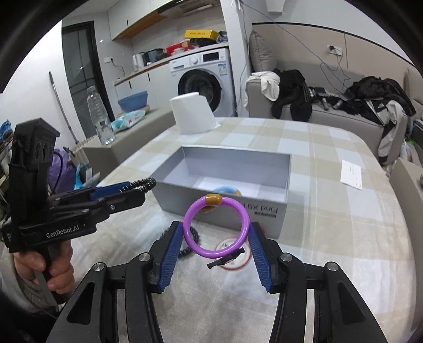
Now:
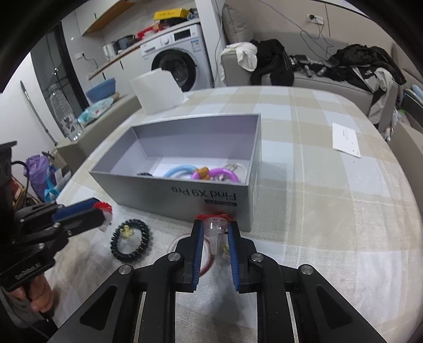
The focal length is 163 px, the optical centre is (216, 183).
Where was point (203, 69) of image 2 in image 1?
[227, 93]
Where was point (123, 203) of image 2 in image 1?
[169, 209]
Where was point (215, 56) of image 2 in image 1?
[239, 82]
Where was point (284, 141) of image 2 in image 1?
[303, 173]
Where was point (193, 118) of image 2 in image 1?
[240, 149]
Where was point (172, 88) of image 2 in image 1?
[206, 113]
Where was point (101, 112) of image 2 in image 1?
[133, 122]
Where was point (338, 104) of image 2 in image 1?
[349, 141]
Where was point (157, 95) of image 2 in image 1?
[193, 118]
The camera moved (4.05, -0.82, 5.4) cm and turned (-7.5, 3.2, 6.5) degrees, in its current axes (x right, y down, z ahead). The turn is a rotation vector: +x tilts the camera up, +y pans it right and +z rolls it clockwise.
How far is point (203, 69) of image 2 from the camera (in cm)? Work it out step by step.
Match in image 1: (227, 93)
Lens distortion: too large to triangulate
Depth ≈ 110.4 cm
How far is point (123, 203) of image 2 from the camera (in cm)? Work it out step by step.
Match in image 1: (169, 209)
Lens distortion: too large to triangulate
Depth ≈ 18.6 cm
